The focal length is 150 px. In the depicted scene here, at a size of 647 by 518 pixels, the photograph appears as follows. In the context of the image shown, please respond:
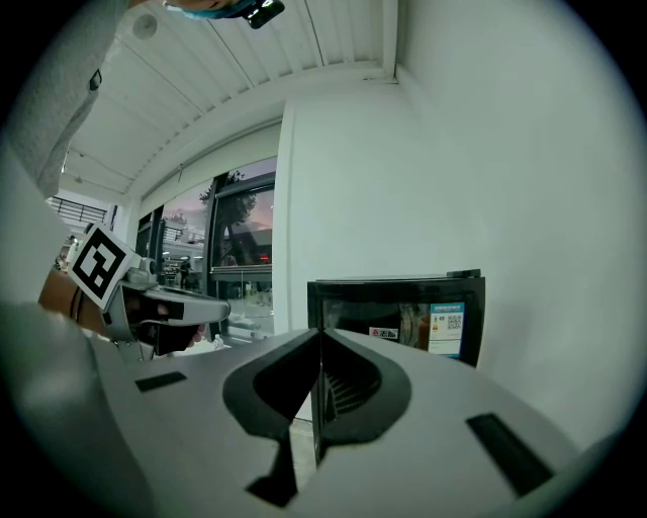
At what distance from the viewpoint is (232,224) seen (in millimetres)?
1300

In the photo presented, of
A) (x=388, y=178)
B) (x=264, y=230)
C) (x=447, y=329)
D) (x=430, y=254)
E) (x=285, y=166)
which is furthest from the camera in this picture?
(x=264, y=230)

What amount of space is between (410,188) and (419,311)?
69.8 cm

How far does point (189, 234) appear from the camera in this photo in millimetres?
1452

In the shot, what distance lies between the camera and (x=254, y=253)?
3.975ft

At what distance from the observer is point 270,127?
1200 millimetres

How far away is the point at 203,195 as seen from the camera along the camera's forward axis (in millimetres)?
1405

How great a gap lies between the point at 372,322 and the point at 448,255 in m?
0.630

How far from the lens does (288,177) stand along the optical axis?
34.19 inches

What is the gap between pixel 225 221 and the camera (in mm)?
1319

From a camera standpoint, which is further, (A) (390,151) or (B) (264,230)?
(B) (264,230)

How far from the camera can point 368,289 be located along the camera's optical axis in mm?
296

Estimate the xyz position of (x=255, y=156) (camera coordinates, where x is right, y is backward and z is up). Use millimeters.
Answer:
(-641, -1198, 927)

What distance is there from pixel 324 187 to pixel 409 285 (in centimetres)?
72.5

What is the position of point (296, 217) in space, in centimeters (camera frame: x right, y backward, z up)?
(-15.5, -83.8, 22.0)

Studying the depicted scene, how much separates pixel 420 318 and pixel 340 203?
0.672m

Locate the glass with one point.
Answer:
(437, 327)

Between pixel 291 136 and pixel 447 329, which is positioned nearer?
pixel 447 329
